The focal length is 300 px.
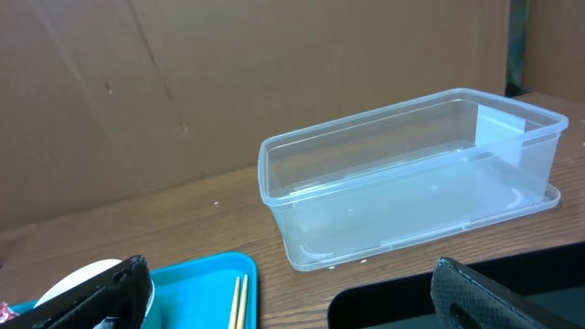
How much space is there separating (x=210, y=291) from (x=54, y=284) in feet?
0.918

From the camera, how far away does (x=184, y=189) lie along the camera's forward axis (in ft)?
2.050

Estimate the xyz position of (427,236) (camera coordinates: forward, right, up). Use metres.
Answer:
(0.335, 0.156, -0.083)

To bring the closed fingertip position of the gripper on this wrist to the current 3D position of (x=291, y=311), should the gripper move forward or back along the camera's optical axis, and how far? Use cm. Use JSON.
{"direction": "forward", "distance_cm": 20.5}

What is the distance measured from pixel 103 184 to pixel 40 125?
0.158 m

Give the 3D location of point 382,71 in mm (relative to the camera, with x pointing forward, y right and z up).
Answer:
(582, 182, 180)

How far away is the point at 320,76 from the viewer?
575 mm

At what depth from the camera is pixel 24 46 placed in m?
0.502

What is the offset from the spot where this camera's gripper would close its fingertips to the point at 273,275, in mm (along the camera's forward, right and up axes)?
(254, -19, -97)

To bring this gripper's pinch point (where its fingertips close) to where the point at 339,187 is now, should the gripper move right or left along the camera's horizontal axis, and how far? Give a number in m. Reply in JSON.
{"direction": "right", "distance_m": 0.048}

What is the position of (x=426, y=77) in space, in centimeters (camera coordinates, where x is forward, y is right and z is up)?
(59.6, 27.6, 17.4)

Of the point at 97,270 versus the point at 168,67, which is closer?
the point at 97,270

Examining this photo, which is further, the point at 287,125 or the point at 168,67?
the point at 287,125

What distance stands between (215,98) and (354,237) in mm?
386

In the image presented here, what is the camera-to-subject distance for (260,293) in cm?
32.9

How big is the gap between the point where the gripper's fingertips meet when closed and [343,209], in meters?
0.217

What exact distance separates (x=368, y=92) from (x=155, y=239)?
47.7cm

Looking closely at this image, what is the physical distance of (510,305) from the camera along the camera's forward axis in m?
0.063

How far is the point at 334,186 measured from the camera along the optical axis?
0.284 metres

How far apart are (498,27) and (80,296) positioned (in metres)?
0.732

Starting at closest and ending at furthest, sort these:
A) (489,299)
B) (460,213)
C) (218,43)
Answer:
(489,299), (460,213), (218,43)

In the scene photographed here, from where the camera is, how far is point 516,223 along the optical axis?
1.061 feet

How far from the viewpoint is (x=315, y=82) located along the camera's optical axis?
58.0 centimetres

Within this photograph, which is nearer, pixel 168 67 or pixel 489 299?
pixel 489 299

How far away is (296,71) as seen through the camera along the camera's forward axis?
1.857ft

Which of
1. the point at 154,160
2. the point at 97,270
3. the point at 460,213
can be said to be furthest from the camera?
the point at 154,160

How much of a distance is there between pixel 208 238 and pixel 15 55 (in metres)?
0.467
